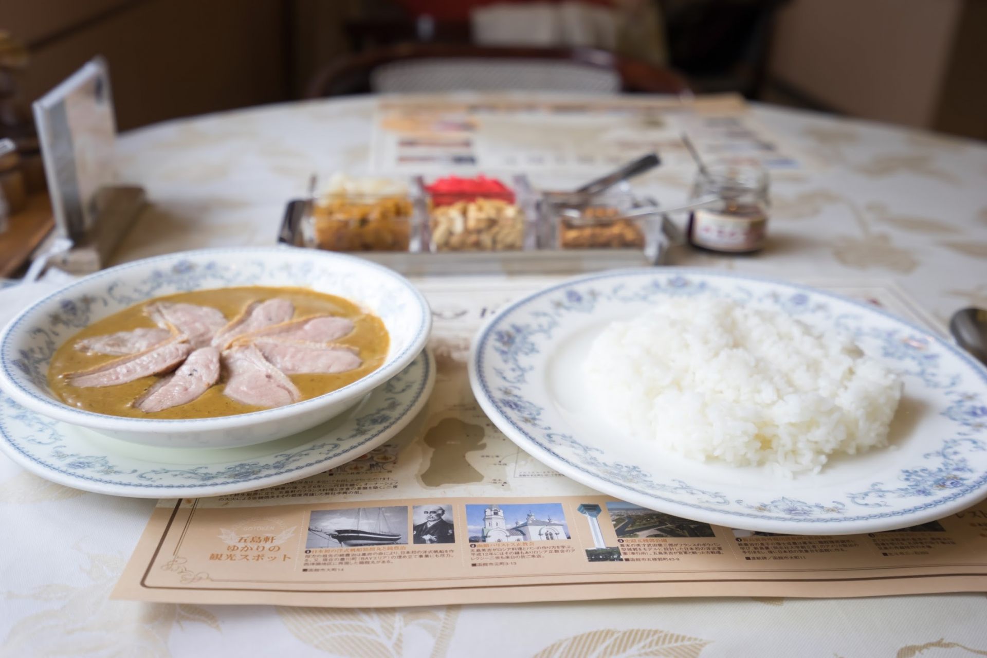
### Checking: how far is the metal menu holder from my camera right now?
29.1 in

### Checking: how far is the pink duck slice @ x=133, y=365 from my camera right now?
21.5 in

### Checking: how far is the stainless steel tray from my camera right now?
28.8 in

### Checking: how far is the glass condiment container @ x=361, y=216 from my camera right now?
28.5 in

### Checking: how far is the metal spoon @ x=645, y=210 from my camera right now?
29.2 in

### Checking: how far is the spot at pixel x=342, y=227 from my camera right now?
28.5 in

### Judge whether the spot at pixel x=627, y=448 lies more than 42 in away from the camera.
no

